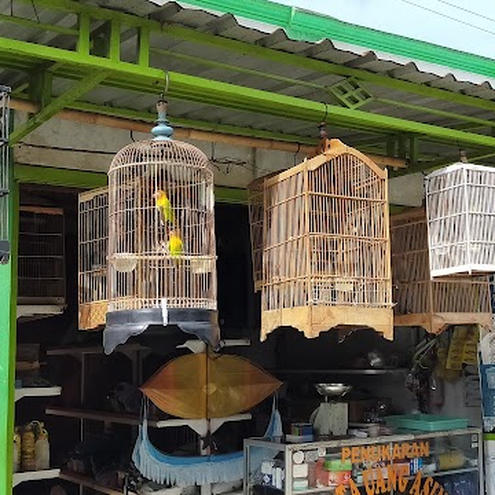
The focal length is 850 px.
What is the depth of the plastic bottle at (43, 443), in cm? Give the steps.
Edges: (42, 422), (42, 470)
Actual size ≈ 32.6 cm
Size in pixels = 470 − 422 = 48 px
Distance = focal length × actual size ÷ size in pixels = 850 × 32.6 ÷ 48 = 577.3 cm
